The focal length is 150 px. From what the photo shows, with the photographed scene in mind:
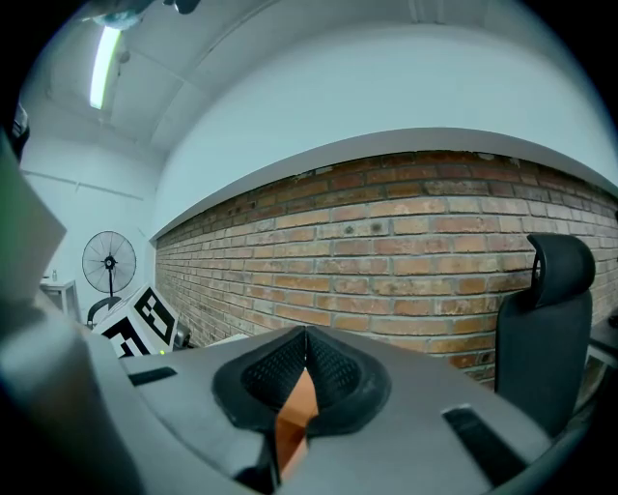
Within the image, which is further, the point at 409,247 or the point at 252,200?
the point at 252,200

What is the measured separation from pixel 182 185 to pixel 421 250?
140.5 centimetres

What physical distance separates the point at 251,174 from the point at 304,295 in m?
0.478

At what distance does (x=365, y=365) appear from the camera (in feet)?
0.177

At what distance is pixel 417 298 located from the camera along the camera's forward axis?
0.339m

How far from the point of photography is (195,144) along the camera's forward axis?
832 mm

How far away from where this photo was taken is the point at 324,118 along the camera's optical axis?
349 millimetres

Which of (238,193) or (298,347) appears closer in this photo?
(298,347)

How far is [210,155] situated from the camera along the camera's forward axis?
2.141 feet

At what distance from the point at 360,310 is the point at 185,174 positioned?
53.65 inches

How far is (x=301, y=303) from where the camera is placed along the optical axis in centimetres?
49.2

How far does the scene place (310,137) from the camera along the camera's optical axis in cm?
36.8

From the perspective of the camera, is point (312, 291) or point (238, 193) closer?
point (312, 291)

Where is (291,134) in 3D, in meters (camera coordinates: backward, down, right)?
(-0.400, -0.368, -0.060)

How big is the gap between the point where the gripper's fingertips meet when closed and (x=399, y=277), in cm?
36.9

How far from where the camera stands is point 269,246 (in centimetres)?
57.5

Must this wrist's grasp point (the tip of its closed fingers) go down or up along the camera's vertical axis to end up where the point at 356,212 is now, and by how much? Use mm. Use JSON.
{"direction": "up", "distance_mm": 167}

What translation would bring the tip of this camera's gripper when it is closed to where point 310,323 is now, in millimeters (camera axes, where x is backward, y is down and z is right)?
(-364, 204, 10)

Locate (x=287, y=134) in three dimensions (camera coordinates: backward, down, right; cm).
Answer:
(-40.7, -37.5, -7.4)

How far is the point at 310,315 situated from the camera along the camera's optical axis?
47.4 centimetres

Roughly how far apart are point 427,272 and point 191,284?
133.0 centimetres

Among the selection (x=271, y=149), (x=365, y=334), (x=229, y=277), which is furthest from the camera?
(x=229, y=277)

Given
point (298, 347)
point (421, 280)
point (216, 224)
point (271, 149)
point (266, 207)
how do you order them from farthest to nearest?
point (216, 224), point (266, 207), point (271, 149), point (421, 280), point (298, 347)

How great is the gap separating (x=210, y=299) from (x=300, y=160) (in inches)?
34.86

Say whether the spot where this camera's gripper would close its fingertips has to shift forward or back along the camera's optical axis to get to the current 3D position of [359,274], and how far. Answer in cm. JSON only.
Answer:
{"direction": "forward", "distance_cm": 31.3}

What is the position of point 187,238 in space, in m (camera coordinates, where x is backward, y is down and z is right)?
(-0.978, -0.084, -0.984)

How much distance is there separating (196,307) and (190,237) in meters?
0.533
